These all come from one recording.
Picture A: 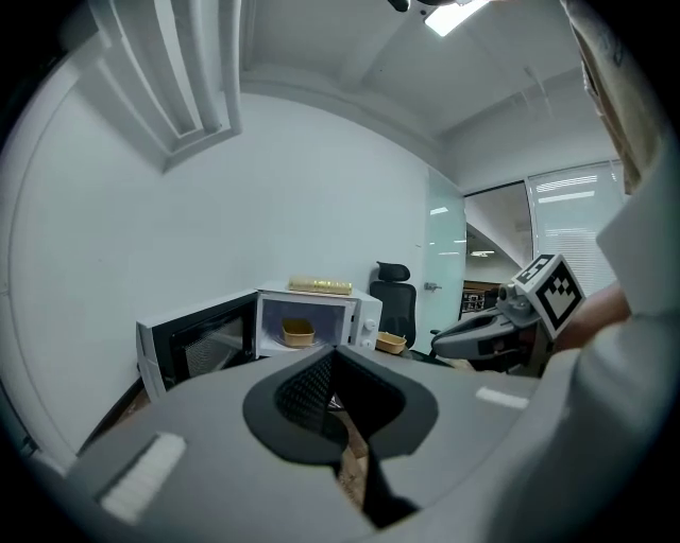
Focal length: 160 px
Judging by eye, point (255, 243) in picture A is 0.98 meters from the camera.
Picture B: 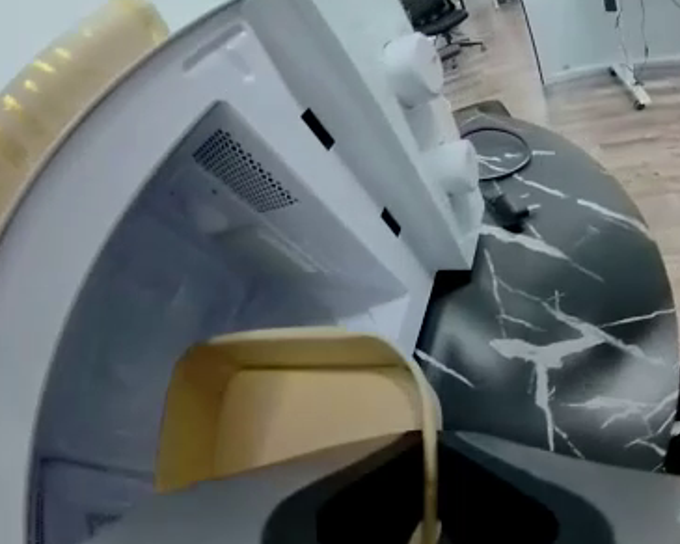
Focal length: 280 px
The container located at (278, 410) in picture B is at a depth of 0.16 meters.
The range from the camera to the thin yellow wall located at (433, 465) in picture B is 0.09 meters.
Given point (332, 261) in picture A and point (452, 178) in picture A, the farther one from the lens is point (452, 178) in picture A.
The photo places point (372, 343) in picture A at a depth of 0.53 meters.
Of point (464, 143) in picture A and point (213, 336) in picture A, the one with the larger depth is point (464, 143) in picture A.
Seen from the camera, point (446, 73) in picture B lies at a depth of 2.39 meters.
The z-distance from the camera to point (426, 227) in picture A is 1.61 meters.
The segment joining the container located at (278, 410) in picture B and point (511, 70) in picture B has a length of 2.74 meters.
